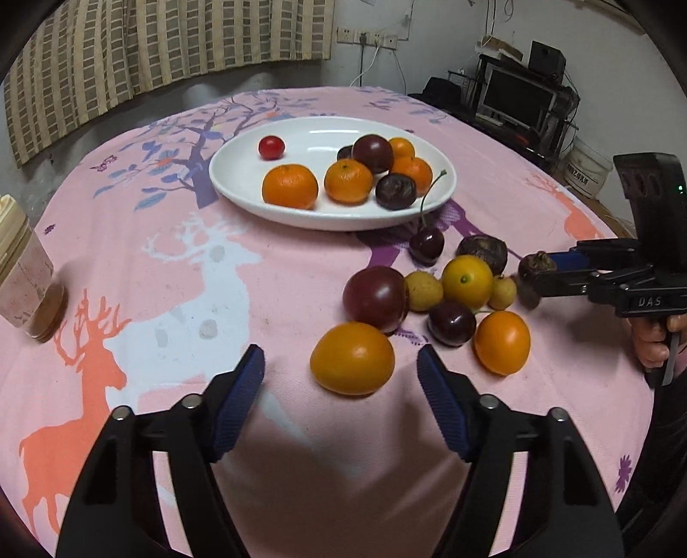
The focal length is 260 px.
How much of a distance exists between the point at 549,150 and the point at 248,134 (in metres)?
1.263

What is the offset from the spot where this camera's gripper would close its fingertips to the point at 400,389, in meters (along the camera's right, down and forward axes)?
(0.033, 0.023, 0.002)

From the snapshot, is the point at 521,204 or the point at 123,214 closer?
the point at 123,214

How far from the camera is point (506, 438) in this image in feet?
0.174

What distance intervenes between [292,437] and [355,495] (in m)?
0.043

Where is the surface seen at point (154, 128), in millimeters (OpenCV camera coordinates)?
(-423, -351, 413)

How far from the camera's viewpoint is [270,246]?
0.197 metres

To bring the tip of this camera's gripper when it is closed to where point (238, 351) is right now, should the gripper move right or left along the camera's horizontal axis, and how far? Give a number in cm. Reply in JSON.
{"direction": "left", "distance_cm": 5.8}

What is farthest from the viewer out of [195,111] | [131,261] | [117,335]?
[195,111]

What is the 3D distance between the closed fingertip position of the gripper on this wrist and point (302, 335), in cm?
3.0

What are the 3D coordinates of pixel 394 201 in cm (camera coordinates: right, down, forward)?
(4.6, -7.0, 21.5)

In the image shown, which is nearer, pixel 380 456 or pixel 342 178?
pixel 380 456

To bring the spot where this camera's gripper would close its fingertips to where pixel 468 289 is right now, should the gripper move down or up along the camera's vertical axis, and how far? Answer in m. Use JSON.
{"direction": "up", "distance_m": 0.030}

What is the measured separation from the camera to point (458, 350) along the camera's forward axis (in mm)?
147

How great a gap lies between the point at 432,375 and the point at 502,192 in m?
0.307

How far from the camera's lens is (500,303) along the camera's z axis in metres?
0.159

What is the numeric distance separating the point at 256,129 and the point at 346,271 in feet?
0.802

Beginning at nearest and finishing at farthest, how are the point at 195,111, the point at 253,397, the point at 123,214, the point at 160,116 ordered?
the point at 253,397 < the point at 123,214 < the point at 195,111 < the point at 160,116

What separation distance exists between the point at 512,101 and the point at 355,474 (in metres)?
1.712

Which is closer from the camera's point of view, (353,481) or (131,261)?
(353,481)

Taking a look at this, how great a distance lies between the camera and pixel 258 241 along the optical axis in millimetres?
200

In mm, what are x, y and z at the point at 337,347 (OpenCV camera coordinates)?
(-1, 28, 115)

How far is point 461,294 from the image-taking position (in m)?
0.147

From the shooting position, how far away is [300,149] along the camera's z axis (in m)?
0.304

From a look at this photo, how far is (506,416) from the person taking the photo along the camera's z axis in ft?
0.200

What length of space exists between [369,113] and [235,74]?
0.749 m

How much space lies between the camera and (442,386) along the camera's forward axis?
3.35 inches
